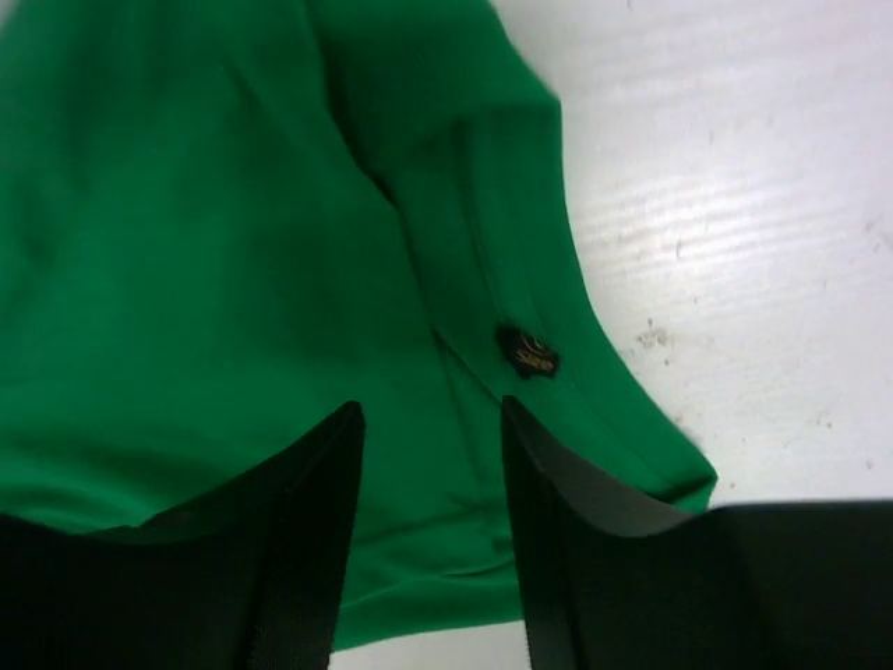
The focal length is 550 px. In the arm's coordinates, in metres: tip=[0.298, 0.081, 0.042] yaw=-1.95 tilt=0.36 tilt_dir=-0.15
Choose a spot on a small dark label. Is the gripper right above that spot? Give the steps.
Small dark label: at (532, 359)
Spot straight below the gripper: (438, 370)
Error right in the image: about 0.028 m
Error up in the image: about 0.005 m
Image right, in the arm's axes = (cos(yaw), sin(yaw)) = (cos(-1.95), sin(-1.95)) = (-0.370, -0.929)
Image up, in the arm's axes = (-sin(yaw), cos(yaw)) = (0.929, -0.370)
Move = error right * image right + error up * image up = 0.028 * (-0.370, -0.929) + 0.005 * (0.929, -0.370) = (-0.006, -0.028) m
New position = tip + move = (0.298, 0.081) + (-0.006, -0.028) = (0.292, 0.053) m
Length of the move = sqrt((-0.006)^2 + (-0.028)^2) = 0.029 m
Lined up (within 0.02 m)? 0.029 >= 0.02, so no
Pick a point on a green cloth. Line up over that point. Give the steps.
Green cloth: at (281, 210)
Spot straight below the gripper: (438, 370)
Error right in the image: about -0.040 m
Error up in the image: about 0.050 m
Image right, in the arm's axes = (cos(yaw), sin(yaw)) = (cos(-1.95), sin(-1.95)) = (-0.370, -0.929)
Image up, in the arm's axes = (-sin(yaw), cos(yaw)) = (0.929, -0.370)
Move = error right * image right + error up * image up = -0.040 * (-0.370, -0.929) + 0.050 * (0.929, -0.370) = (0.061, 0.019) m
New position = tip + move = (0.298, 0.081) + (0.061, 0.019) = (0.359, 0.100) m
Length of the move = sqrt(0.061^2 + 0.019^2) = 0.064 m
Lined up already (within 0.02 m)? 0.064 >= 0.02, so no
